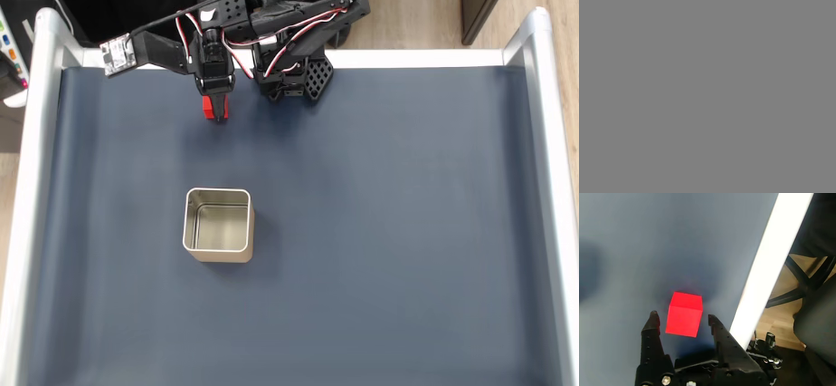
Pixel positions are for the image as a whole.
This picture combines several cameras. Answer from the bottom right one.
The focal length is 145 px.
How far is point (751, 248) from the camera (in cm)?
16.2
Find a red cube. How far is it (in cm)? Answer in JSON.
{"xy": [684, 314], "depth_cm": 14.0}
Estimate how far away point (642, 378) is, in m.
0.079
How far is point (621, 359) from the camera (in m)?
0.185
